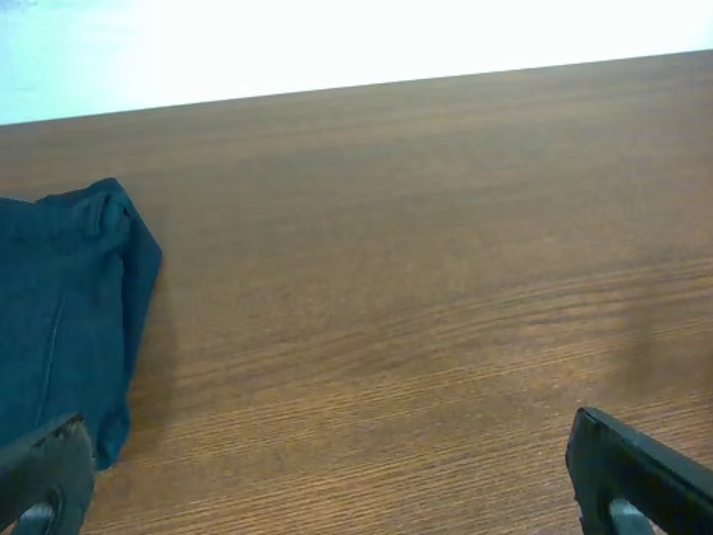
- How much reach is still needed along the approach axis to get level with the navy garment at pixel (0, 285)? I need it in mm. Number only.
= 184
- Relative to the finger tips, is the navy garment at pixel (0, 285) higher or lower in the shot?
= higher
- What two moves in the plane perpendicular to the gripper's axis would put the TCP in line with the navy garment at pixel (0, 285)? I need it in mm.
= left: 198 / down: 68
